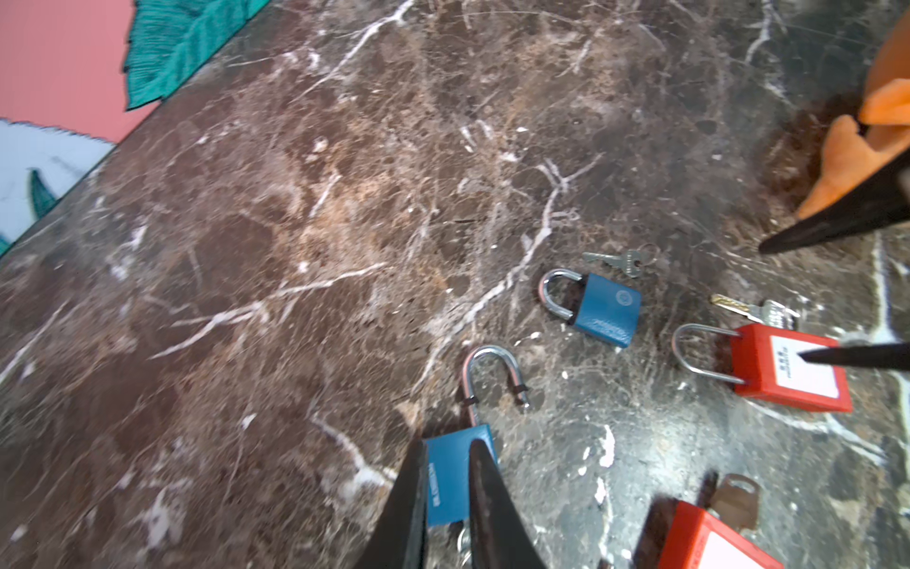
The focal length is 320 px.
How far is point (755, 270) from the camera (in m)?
0.224
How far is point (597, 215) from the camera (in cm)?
24.5
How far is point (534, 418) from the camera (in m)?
0.196
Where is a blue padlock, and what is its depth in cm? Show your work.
Location: (605, 318)
Edges: (578, 328), (599, 276)
Size in pixels = √((599 − 578)² + (328 − 276)²) = 56 px
True size ≈ 3.7 cm
Distance = focal length × true size / size in pixels = 320 × 3.7 / 56 = 21.1 cm
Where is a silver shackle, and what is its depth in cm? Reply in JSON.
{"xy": [494, 350], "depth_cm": 20.5}
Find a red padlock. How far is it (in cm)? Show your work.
Location: (775, 378)
Edges: (757, 398), (772, 327)
Size in pixels = √((772 − 757)² + (398 − 327)²) = 73 px
True size ≈ 4.1 cm
Distance = focal length × true size / size in pixels = 320 × 4.1 / 73 = 18.0 cm
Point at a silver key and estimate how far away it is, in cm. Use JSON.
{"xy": [772, 315], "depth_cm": 21.1}
